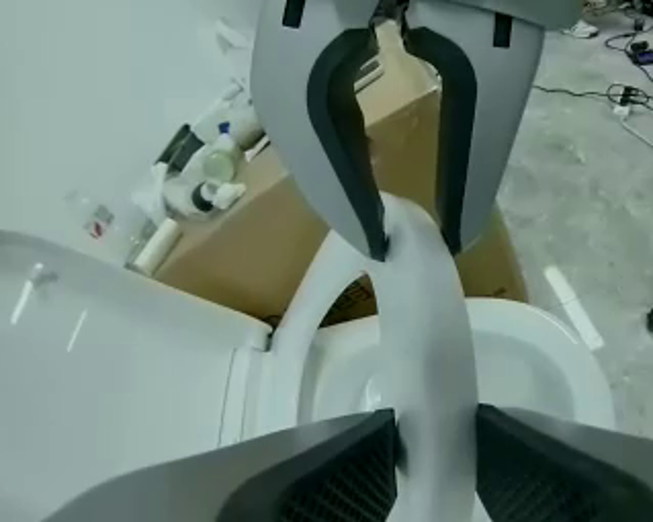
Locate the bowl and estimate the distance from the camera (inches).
(574, 363), 9.9 inches

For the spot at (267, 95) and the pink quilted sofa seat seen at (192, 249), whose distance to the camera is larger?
not in frame

